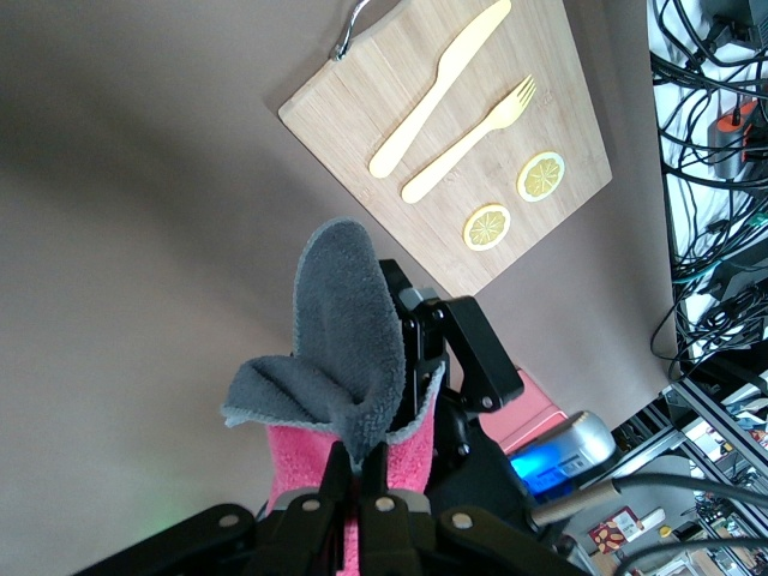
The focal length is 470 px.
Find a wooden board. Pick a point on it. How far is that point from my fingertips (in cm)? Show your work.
Where the fingertips would meet: at (358, 469), depth ≈ 16.4 cm
Wooden board: at (355, 101), depth ≈ 38.1 cm
Ahead = object depth − fingertip depth = 38.1 − 16.4 = 21.7 cm
Right of the fingertips ≈ -1.6 cm
Down from the fingertips ≈ -22.0 cm
Distance = √(ahead² + right² + down²) = √(21.7² + (-1.6)² + (-22.0)²) = 30.9 cm
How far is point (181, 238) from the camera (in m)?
0.400
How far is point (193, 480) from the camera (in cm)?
62.9
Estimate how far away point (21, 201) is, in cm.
33.2
